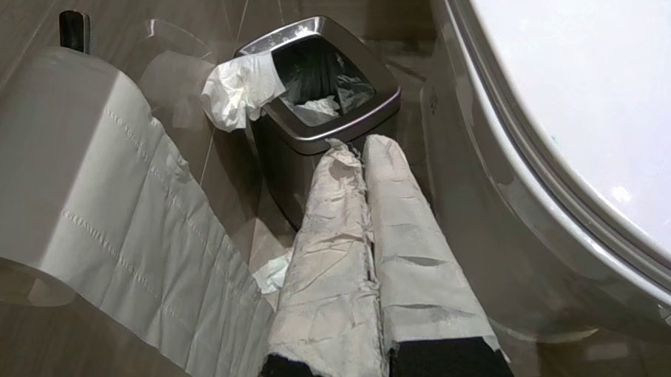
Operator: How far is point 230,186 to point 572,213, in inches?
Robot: 19.4 in
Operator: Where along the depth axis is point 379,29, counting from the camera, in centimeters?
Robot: 113.5 cm
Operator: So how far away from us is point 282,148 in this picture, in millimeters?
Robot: 645 mm
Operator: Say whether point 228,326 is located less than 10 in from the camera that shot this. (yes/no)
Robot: No
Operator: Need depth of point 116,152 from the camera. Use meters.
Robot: 0.217 m
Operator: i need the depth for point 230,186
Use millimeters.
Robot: 727 mm
